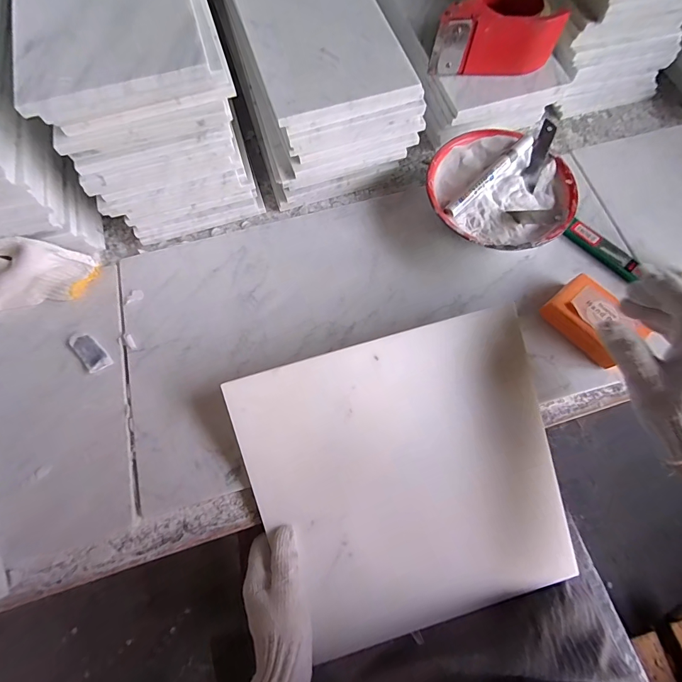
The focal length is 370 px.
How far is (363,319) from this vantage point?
42.8cm

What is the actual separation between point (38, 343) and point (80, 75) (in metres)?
0.28

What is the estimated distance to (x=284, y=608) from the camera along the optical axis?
32.1 centimetres

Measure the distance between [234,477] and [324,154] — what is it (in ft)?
1.18

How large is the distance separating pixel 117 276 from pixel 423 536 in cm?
45.5

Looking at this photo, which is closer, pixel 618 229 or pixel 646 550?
pixel 618 229

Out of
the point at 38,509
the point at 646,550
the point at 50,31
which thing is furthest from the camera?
the point at 646,550

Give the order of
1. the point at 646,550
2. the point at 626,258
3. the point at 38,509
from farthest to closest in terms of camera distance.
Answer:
the point at 646,550 > the point at 626,258 > the point at 38,509

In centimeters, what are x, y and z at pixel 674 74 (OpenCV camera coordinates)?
(48.7, -38.9, 53.3)

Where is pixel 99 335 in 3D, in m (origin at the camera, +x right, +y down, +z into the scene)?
(-0.279, -0.006, 0.420)

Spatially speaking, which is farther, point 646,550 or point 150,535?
point 646,550

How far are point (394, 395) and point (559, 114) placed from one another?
489 mm

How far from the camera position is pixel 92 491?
0.38m

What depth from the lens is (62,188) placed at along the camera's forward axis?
0.41m

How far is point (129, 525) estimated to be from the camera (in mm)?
366

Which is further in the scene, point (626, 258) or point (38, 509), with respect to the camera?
point (626, 258)

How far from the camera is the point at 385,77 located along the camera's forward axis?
0.38 m

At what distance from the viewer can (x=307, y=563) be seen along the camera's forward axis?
0.37 metres

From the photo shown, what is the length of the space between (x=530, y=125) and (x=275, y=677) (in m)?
0.71

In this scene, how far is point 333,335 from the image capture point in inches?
16.36

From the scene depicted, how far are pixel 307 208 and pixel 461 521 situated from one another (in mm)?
408

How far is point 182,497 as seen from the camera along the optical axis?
0.37 meters

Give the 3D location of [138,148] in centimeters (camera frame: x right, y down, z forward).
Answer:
(-19.2, -18.3, 34.6)
